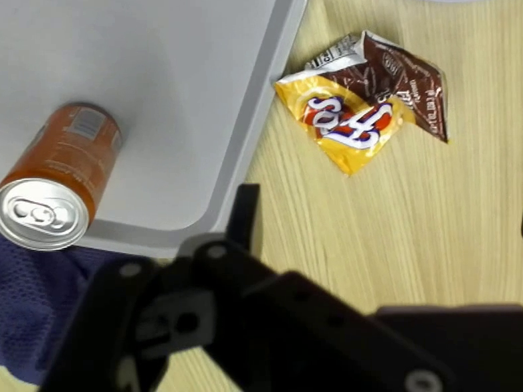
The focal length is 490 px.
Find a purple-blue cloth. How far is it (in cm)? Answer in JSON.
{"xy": [3, 305], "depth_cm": 39.2}
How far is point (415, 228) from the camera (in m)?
0.482
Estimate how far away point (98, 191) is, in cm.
31.6
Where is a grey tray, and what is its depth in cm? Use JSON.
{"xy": [169, 43], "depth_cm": 35.7}
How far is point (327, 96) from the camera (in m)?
0.370
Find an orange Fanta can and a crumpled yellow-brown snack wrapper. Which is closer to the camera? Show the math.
Orange Fanta can: at (60, 154), depth ≈ 30.3 cm
Crumpled yellow-brown snack wrapper: at (330, 124), depth ≈ 36.7 cm
Depths: 30.3 < 36.7
Closer: orange Fanta can
